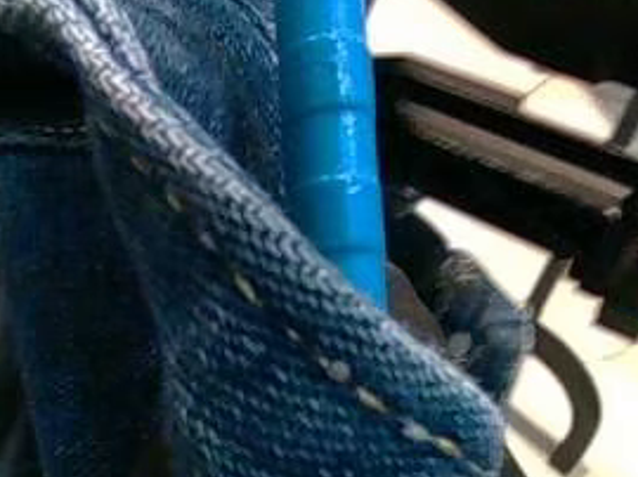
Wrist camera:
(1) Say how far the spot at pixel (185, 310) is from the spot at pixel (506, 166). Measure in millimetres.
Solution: 137 mm.
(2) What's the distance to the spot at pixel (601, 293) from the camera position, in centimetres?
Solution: 18.7 cm.
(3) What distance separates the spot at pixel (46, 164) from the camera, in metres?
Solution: 0.093 m.
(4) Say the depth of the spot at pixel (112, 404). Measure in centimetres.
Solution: 9.8 cm.
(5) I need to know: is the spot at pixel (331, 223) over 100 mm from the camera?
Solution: No.
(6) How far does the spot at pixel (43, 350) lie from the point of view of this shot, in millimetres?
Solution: 97 mm.
